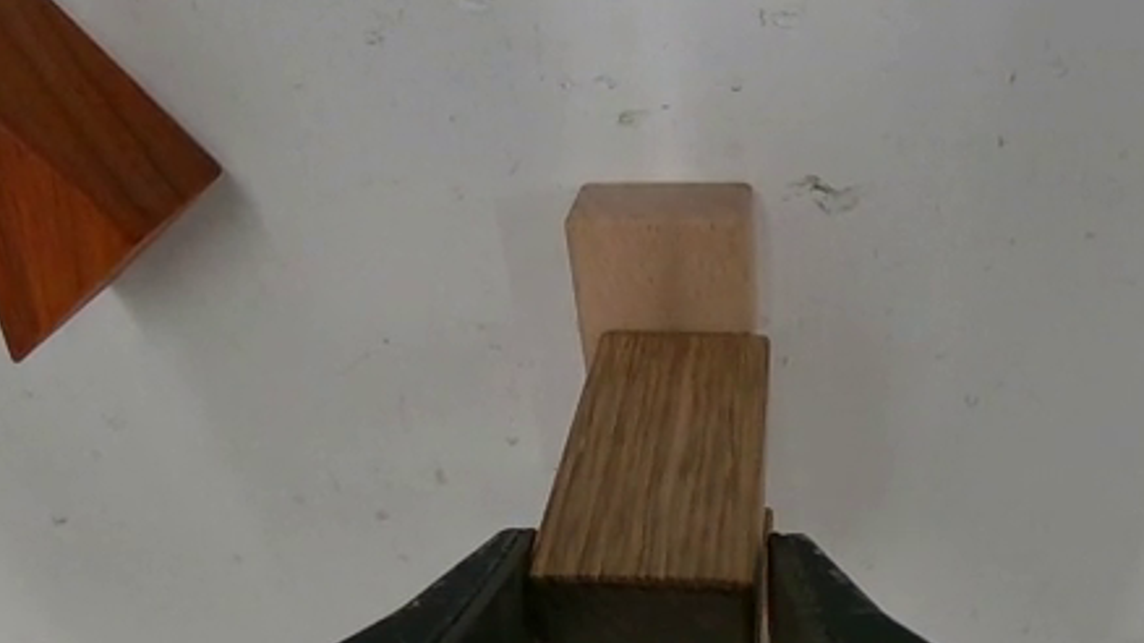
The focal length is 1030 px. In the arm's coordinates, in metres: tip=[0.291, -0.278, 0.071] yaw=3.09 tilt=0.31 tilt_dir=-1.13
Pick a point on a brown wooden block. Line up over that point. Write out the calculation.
Brown wooden block: at (66, 163)
Where the gripper would land: (646, 551)
Gap right in the picture ≈ -0.094 m
Gap up in the picture ≈ 0.045 m
Picture right, in the arm's axes = (cos(yaw), sin(yaw)) = (cos(3.09), sin(3.09)) = (-0.999, 0.052)
Picture up, in the arm's axes = (-sin(yaw), cos(yaw)) = (-0.052, -0.999)
Move = gap right × picture right + gap up × picture up = -0.094 × (-0.999, 0.052) + 0.045 × (-0.052, -0.999) = (0.092, -0.050) m
New position = tip + move = (0.291, -0.278) + (0.092, -0.050) = (0.383, -0.328) m
Distance to move = √(0.092² + (-0.050)²) = 0.105 m
Lined up before moving (within 0.02 m)? 0.105 ≥ 0.02, so no
